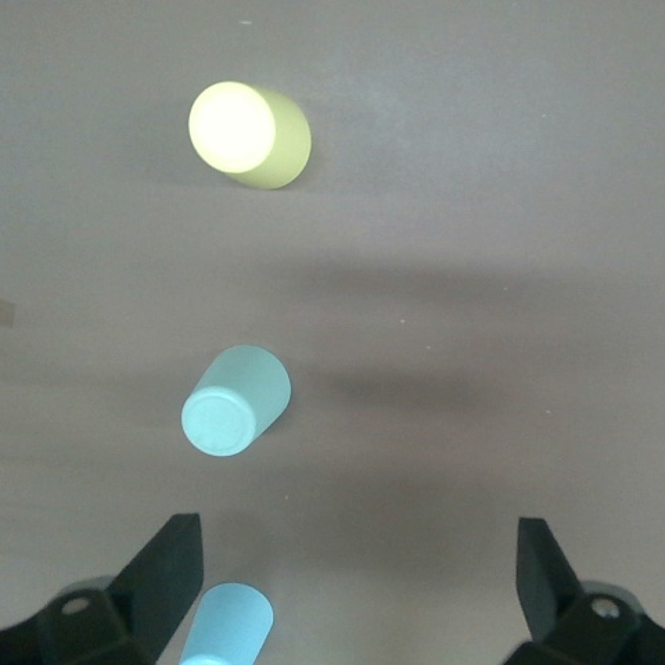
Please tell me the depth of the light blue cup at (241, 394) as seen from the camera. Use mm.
Approximately 395 mm.

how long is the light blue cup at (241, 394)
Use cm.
Approximately 9.9 cm.

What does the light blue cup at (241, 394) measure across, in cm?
Approximately 6.6 cm.

